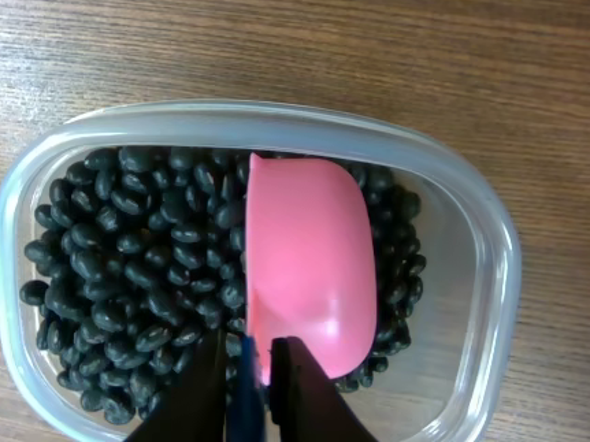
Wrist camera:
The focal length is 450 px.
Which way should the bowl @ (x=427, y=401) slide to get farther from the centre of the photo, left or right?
right

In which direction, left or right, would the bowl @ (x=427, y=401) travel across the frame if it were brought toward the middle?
left

